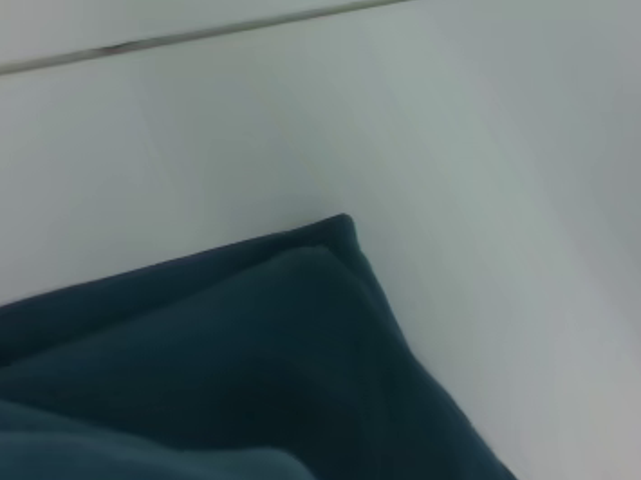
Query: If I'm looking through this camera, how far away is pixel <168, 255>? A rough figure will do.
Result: 14 inches
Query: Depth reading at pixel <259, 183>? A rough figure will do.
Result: 15 inches
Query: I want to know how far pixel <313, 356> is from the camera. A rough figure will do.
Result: 14 inches
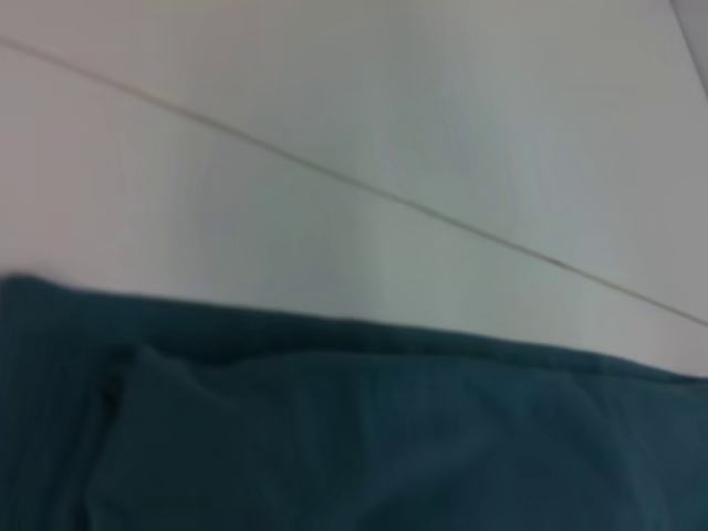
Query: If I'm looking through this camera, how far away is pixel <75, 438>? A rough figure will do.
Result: 9 inches
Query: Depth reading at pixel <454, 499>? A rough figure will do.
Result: 13 inches
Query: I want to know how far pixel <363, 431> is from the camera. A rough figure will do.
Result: 12 inches
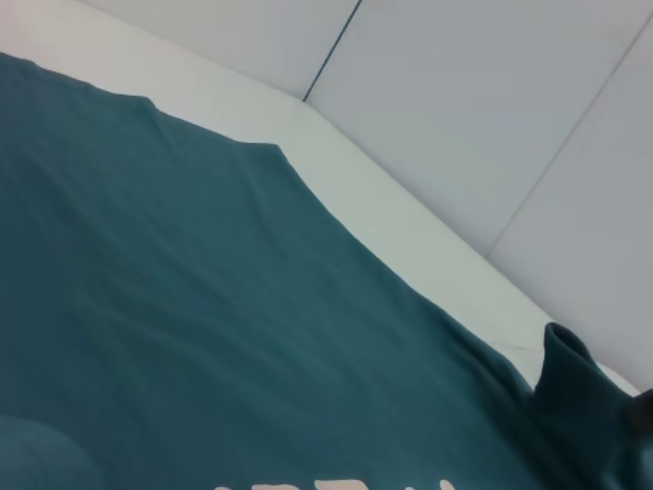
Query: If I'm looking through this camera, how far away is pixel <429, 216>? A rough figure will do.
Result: 40 inches
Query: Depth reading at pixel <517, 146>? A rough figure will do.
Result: 39 inches
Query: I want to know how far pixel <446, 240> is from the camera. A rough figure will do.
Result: 38 inches
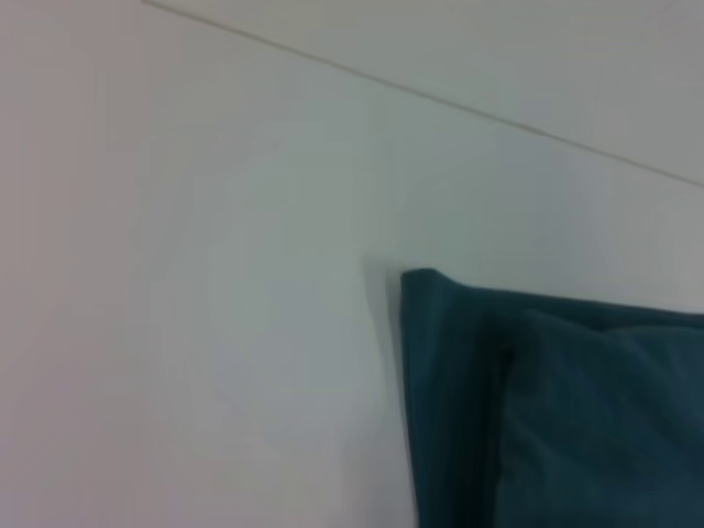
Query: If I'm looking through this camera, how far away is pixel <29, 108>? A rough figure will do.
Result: 9 inches
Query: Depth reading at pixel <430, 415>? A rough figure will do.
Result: 9 inches
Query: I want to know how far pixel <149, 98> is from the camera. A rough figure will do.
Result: 10 inches
